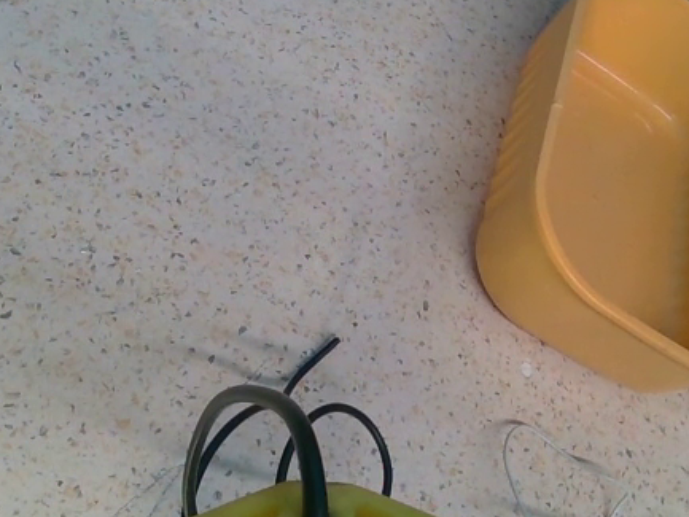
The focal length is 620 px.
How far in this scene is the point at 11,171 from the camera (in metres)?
0.244

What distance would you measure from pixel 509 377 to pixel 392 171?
0.398ft

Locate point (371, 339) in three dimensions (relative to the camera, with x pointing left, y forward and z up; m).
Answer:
(-0.012, 0.286, -0.038)

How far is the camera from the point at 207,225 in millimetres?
272

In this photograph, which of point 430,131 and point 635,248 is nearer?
point 430,131

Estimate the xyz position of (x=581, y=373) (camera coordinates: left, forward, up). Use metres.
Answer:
(-0.126, 0.333, -0.061)

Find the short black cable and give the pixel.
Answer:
(253, 411)

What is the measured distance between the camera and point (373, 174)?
32.4 cm

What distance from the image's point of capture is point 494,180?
34.1 cm

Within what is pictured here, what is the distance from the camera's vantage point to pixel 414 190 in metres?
0.332

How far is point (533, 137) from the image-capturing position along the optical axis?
304 mm

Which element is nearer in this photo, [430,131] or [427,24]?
[430,131]

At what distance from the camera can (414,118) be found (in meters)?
0.351

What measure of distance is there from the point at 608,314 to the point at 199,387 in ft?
0.567

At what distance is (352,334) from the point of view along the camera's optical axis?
11.11 inches

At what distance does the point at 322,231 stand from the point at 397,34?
0.146m

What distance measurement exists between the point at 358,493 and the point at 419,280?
0.230 meters

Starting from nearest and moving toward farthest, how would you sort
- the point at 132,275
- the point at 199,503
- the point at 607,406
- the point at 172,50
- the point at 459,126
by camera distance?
the point at 199,503
the point at 132,275
the point at 172,50
the point at 607,406
the point at 459,126
